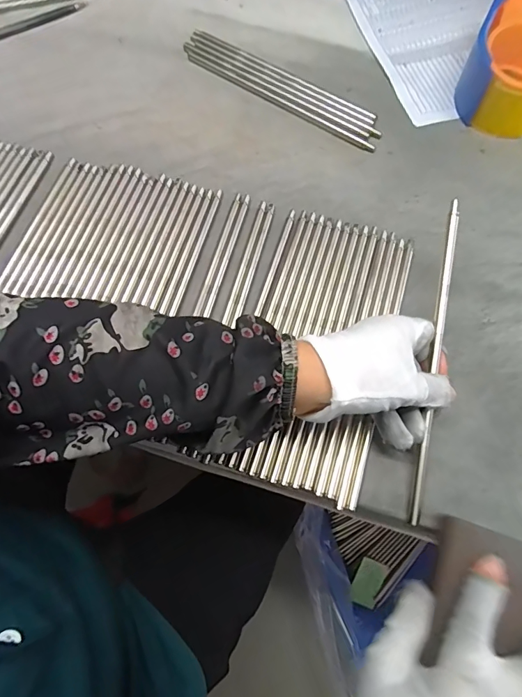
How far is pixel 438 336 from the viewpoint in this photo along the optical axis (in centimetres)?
28.1

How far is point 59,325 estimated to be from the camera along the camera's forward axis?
0.685 feet

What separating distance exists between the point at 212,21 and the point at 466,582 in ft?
1.928

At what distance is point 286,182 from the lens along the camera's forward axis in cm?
38.7

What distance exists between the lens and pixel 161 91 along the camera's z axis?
0.443 meters

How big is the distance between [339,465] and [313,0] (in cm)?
52.9

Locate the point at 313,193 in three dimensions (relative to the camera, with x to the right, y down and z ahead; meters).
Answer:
(0.049, -0.140, 0.378)

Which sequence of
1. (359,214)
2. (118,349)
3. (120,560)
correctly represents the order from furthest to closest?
(120,560) > (359,214) > (118,349)

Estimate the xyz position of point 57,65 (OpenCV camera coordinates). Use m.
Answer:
(-0.215, -0.301, 0.459)

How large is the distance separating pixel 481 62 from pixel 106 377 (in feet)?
1.423

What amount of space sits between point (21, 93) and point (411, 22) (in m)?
0.432

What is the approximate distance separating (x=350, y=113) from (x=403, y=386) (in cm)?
31.0

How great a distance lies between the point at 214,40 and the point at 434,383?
44.1 cm

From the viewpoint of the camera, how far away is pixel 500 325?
32.4 cm

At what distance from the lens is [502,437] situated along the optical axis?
29.1 cm

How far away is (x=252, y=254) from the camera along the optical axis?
355mm

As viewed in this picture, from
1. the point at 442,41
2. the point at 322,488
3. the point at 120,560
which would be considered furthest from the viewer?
the point at 442,41

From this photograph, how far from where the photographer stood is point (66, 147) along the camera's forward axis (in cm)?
41.5

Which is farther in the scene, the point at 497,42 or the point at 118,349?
the point at 497,42

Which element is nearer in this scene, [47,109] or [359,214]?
[359,214]

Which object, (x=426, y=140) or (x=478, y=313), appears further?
(x=426, y=140)

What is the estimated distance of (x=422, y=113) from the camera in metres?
0.417

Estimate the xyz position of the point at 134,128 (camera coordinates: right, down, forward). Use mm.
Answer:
(-125, -218, 423)
